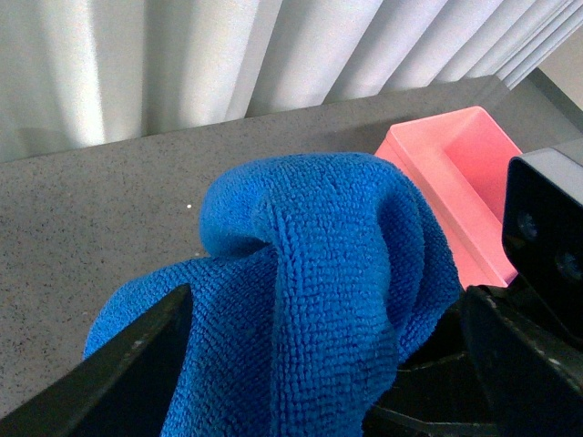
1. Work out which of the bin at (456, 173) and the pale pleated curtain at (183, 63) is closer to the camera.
the pale pleated curtain
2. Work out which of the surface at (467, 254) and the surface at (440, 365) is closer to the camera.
the surface at (440, 365)
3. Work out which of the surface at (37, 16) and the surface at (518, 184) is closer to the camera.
the surface at (518, 184)
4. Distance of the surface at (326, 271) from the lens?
3.4 inches
